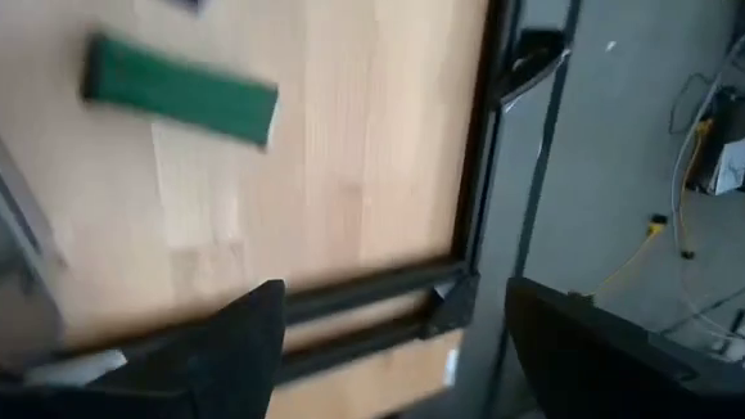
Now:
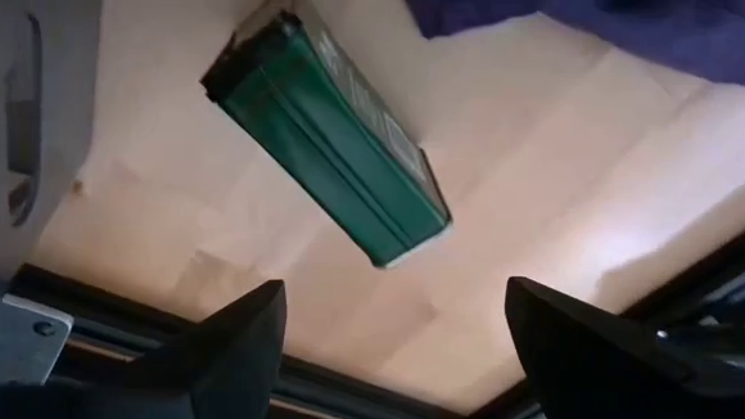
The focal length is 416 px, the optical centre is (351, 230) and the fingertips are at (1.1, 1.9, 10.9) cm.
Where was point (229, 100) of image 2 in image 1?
[100, 91]
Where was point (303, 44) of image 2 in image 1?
[111, 51]
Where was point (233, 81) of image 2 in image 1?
[95, 79]
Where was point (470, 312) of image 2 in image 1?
[380, 169]
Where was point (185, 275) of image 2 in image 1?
[174, 277]
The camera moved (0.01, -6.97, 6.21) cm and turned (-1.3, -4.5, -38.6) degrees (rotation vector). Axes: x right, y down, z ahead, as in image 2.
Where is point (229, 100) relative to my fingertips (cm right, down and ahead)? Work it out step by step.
Same point in image 1: (100, 91)
Lens distortion: small
Corrected for the turn = (100, 91) rotated by (1.3, 4.5, 38.6) degrees = (277, -28)
Shift in y = -28 - 100 = -128 px
Pixels from centre = -28 - 230 = -258 px
Depth = (focal length * move down - pixels from centre * move ahead) / shift = (416 * (-6.97) - (-258) * 6.21) / (-128) = (-2899.52 - (-1602.18)) / (-128) = -1297.34 / (-128) = 10.1 cm
Right of the camera = (x - centre x) * depth / focal length = (229 - 351) * 10.1 / 416 = -3.0 cm
Down from the camera = (y - centre y) * depth / focal length = (100 - 230) * 10.1 / 416 = -3.2 cm
Offset = (right, down, depth) - fingertips = (-3.0, -3.2, 10.1) - (1.1, 1.9, 10.9) = (-4.1, -5.1, -0.8) cm
Would the fingertips close on that exact spot? no
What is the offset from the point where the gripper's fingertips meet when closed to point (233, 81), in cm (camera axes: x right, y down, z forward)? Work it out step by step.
Same point in image 1: (95, 79)
Lens distortion: small
Corrected for the turn = (95, 79) rotated by (1.3, 4.5, 38.6) degrees = (280, -40)
Shift in y = -40 - 81 = -121 px
Pixels from centre = -40 - 230 = -270 px
Depth = (focal length * move down - pixels from centre * move ahead) / shift = (416 * (-6.97) - (-270) * 6.21) / (-121) = (-2899.52 - (-1676.7)) / (-121) = -1222.82 / (-121) = 10.1 cm
Right of the camera = (x - centre x) * depth / focal length = (233 - 351) * 10.1 / 416 = -2.9 cm
Down from the camera = (y - centre y) * depth / focal length = (81 - 230) * 10.1 / 416 = -3.6 cm
Offset = (right, down, depth) - fingertips = (-2.9, -3.6, 10.1) - (1.1, 1.9, 10.9) = (-4.0, -5.5, -0.8) cm
Would the fingertips close on that exact spot? no
